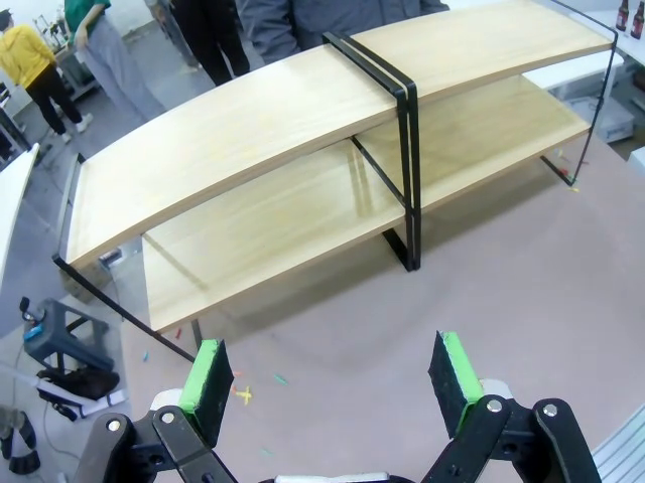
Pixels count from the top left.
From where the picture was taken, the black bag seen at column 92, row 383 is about 56.2 inches away.
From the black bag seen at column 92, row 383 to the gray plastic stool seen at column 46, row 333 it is 12.9 inches.
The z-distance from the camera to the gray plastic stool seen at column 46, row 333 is 51.7 inches.
